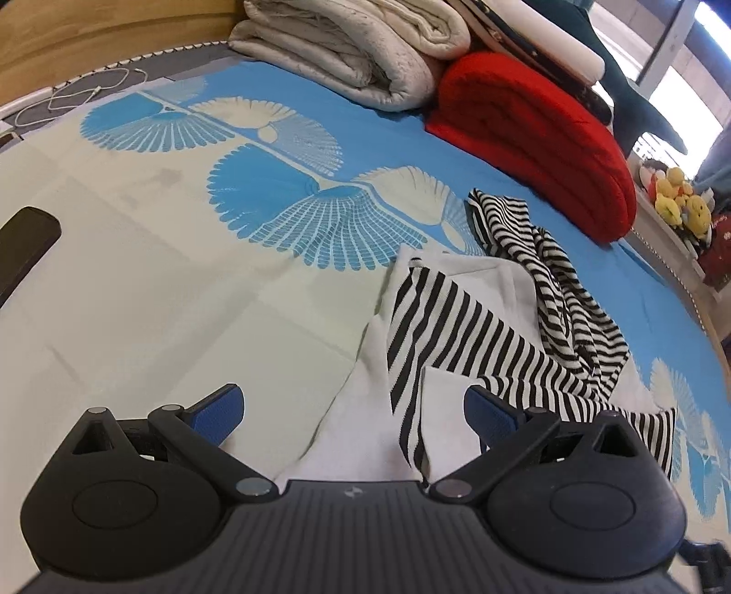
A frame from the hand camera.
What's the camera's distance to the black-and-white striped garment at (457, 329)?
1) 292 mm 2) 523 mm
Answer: 1)
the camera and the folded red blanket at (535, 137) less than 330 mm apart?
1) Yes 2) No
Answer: 2)
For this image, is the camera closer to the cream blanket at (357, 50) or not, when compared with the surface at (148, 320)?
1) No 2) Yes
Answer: 1)
